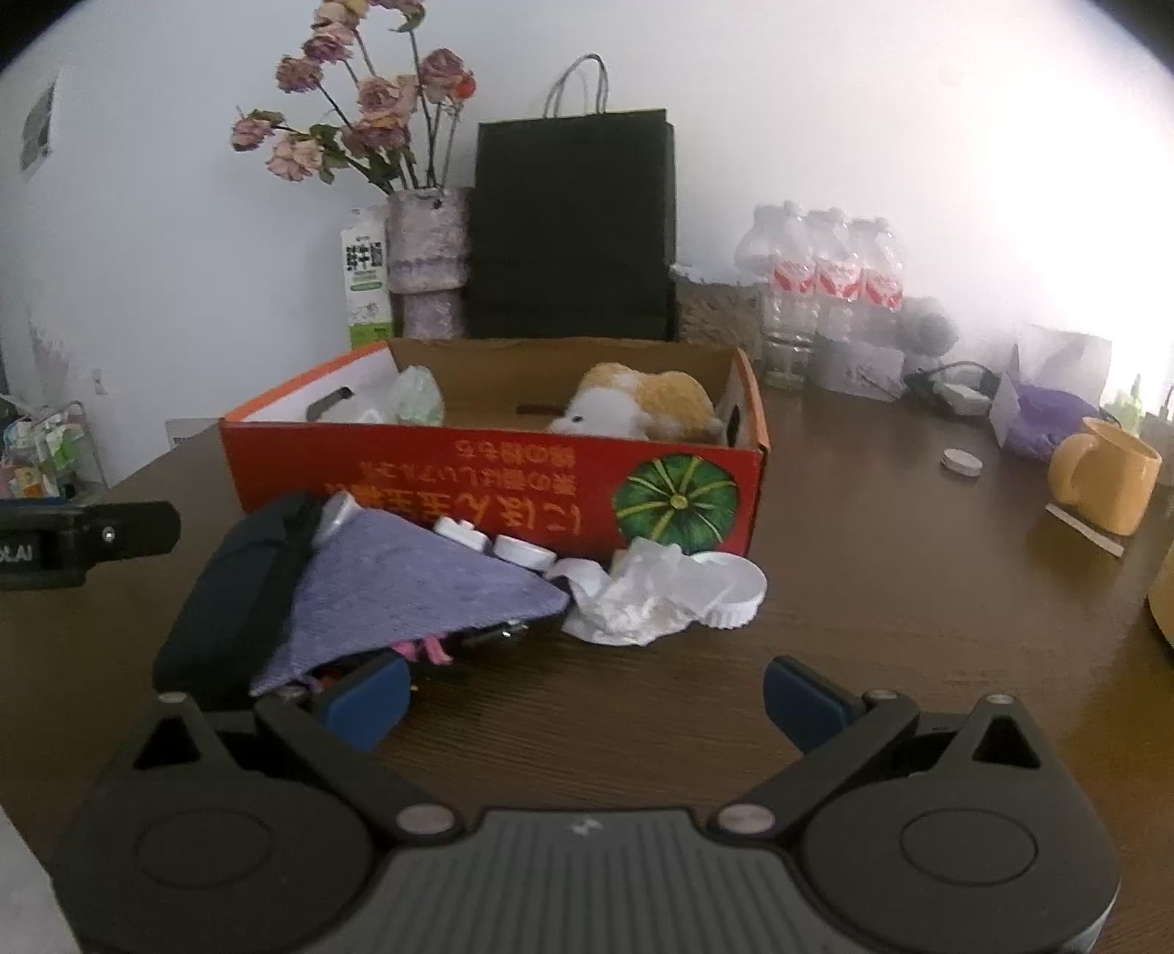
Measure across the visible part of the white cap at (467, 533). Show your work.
Actual size ≈ 2.8 cm
Edge pixels: (437, 520), (488, 543)
Size in pixels = √((488 − 437)² + (543 − 520)²) = 56 px
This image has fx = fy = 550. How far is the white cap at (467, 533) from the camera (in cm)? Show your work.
Depth = focal length × actual size ÷ size in pixels = 550 × 2.8 ÷ 56 = 27.5 cm
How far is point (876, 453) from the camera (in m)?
0.433
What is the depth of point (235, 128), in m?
0.494
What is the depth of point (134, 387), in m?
1.074
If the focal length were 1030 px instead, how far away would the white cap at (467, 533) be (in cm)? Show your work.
Depth = focal length × actual size ÷ size in pixels = 1030 × 2.8 ÷ 56 = 51.5 cm
